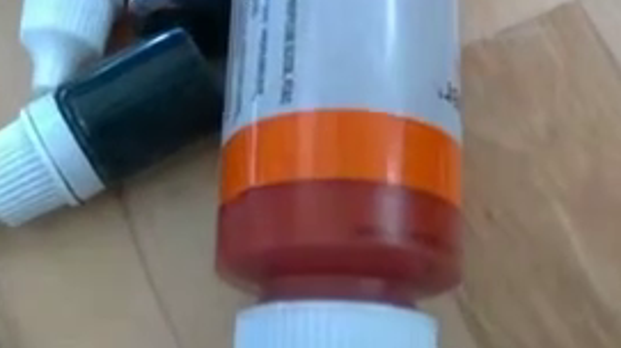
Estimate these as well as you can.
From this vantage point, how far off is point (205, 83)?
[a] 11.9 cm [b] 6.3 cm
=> a
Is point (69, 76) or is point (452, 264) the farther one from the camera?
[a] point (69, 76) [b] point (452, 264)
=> a
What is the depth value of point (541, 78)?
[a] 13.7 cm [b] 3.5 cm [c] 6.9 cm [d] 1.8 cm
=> a
